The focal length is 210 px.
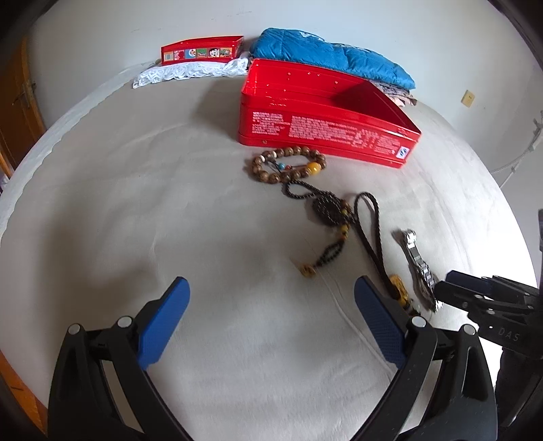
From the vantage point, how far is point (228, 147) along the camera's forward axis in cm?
23.8

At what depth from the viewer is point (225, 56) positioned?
1.405 feet

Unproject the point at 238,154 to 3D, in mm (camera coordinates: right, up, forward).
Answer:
(-40, 81, 233)

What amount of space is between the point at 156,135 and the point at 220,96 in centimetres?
15.6

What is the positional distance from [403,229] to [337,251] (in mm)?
99

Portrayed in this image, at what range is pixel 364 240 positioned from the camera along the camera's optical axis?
183mm

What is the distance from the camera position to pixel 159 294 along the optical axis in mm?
135

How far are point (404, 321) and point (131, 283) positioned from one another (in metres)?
0.18

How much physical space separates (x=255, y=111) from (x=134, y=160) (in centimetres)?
16.1

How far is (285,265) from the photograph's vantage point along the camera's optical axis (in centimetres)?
16.3

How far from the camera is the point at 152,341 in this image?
0.209 ft

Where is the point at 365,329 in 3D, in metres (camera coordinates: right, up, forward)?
(0.074, -0.084, 0.139)

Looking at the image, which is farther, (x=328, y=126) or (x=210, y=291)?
(x=328, y=126)

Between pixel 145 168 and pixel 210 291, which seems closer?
pixel 210 291

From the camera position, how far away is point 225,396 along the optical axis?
0.334ft

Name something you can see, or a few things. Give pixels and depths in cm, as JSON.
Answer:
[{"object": "small red tin", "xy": [201, 50], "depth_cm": 40.4}, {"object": "blue quilt", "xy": [333, 57], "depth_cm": 39.8}]

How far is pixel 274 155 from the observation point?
229 mm

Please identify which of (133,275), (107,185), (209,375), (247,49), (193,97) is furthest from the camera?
(247,49)
